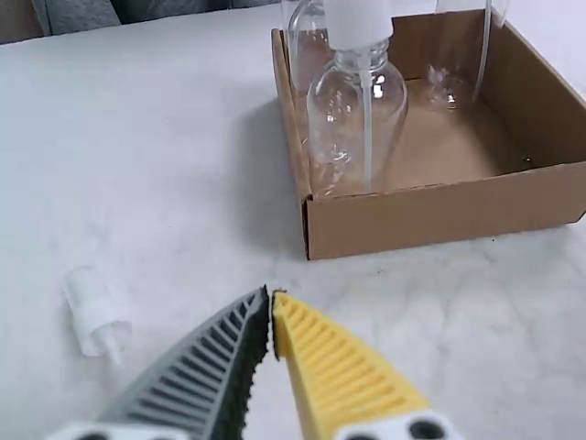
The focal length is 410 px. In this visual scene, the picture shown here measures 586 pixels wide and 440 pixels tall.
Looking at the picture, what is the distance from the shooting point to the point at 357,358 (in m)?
0.10

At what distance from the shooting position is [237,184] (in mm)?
253

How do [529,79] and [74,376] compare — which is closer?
[74,376]

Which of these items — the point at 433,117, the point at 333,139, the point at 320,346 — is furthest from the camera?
the point at 433,117

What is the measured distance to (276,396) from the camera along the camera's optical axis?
177 millimetres

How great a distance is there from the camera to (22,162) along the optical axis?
271 millimetres

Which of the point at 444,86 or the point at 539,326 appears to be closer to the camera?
the point at 539,326

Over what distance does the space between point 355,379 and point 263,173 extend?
181mm

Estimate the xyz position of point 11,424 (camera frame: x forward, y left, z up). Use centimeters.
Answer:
(17.3, 11.9, -8.6)

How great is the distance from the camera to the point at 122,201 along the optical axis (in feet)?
0.81

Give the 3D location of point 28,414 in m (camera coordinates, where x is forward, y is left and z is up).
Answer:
(0.176, 0.113, -0.082)

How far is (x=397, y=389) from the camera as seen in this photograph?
89 mm

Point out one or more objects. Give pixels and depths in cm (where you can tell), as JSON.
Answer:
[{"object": "capped bottle", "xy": [356, 110]}, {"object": "box", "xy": [439, 213], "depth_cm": 20.1}]

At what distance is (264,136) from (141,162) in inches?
3.21

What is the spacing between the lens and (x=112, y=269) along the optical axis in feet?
0.72

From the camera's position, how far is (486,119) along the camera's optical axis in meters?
0.28

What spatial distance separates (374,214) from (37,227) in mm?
190

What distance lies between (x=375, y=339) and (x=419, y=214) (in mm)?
63
